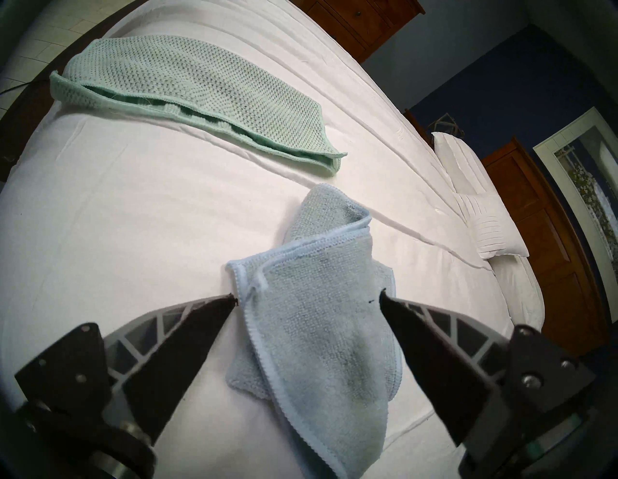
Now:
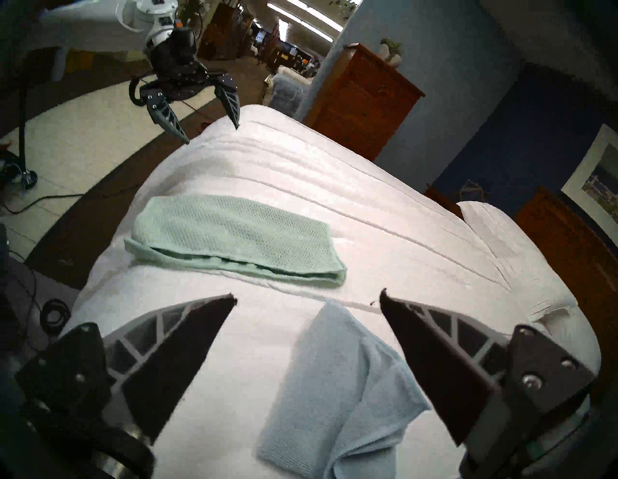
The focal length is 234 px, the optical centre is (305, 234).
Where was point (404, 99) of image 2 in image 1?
[403, 10]
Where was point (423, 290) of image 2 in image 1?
[405, 203]
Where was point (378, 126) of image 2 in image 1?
[370, 30]
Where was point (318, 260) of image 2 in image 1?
[308, 141]
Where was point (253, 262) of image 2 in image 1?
[227, 121]
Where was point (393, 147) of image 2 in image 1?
[379, 59]
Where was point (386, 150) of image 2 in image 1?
[374, 58]
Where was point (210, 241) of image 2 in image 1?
[166, 84]
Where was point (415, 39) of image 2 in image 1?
out of view
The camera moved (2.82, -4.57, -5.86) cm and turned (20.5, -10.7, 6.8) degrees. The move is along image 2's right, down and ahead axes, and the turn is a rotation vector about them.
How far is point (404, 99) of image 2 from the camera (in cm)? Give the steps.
Same point in image 1: (403, 10)
Lens distortion: too large to triangulate
Estimated depth ≈ 164.3 cm
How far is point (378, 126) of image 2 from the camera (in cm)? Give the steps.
Same point in image 1: (370, 30)
Lens distortion: too large to triangulate
Estimated depth ≈ 176.9 cm
